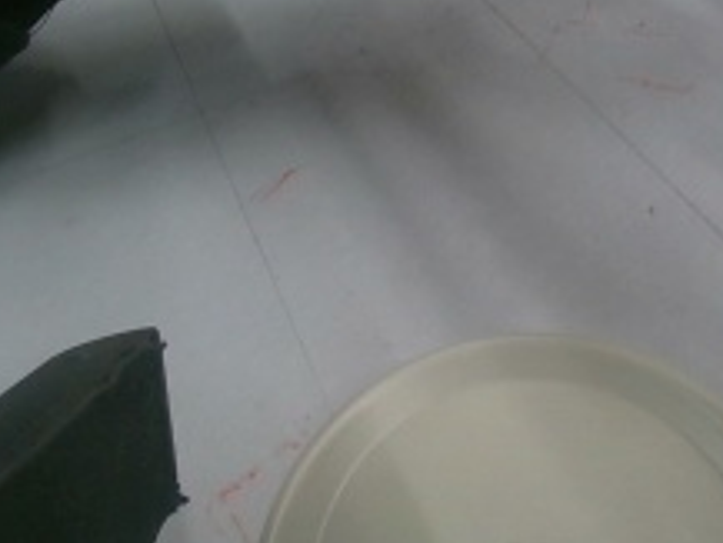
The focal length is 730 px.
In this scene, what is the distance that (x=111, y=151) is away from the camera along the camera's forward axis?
20.8 centimetres

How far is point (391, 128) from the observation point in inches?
7.64

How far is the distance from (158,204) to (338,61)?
0.07 metres

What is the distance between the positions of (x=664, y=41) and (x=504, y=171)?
6.7 cm

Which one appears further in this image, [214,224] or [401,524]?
[214,224]

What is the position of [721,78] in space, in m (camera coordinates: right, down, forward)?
(0.095, -0.051, 0.183)

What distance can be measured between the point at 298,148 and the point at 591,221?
7.9 cm

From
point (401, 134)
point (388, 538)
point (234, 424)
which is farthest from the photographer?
point (401, 134)

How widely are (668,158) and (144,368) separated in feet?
0.44

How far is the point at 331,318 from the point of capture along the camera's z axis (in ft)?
0.52

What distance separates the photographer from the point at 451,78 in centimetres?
20.3

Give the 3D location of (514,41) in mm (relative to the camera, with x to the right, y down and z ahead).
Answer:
(45, -66, 209)

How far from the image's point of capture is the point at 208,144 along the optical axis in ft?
0.67

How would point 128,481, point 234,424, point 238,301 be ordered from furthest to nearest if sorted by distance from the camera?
point 238,301 → point 234,424 → point 128,481

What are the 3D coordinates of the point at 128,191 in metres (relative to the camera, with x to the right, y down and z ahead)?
(-0.059, -0.020, 0.196)

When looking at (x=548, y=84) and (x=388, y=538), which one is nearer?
(x=388, y=538)

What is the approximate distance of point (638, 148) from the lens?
0.565 ft

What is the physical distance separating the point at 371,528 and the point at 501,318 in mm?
58

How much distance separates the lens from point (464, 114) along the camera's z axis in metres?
0.19

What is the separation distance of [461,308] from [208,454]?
0.191ft

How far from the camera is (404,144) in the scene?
18.9 cm

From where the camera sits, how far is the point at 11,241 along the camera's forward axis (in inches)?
7.57
